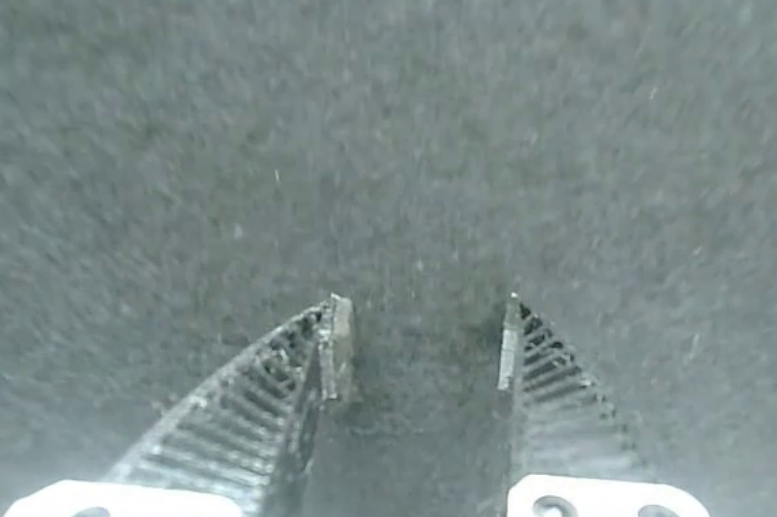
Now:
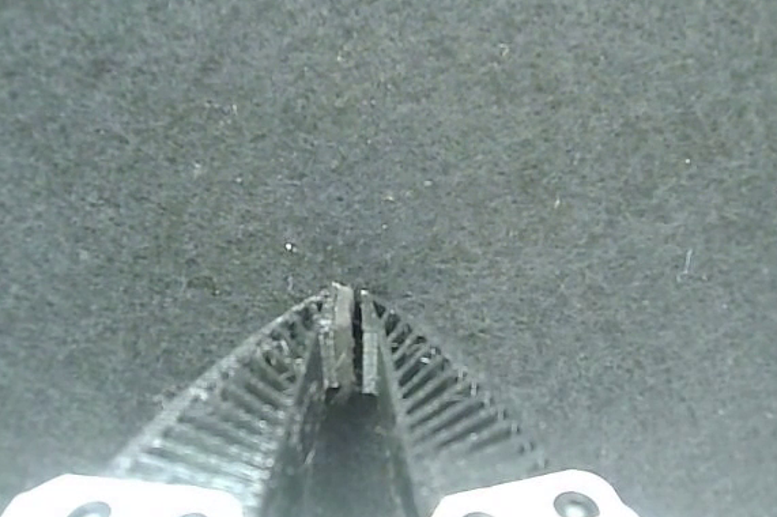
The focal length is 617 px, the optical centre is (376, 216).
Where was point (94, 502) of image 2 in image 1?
on the gripper
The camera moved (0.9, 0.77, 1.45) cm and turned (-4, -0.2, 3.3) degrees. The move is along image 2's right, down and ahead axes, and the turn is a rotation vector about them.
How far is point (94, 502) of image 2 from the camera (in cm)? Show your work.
Match in image 1: it moves with the camera, so can't triangulate
Depth ≈ 7.5 cm
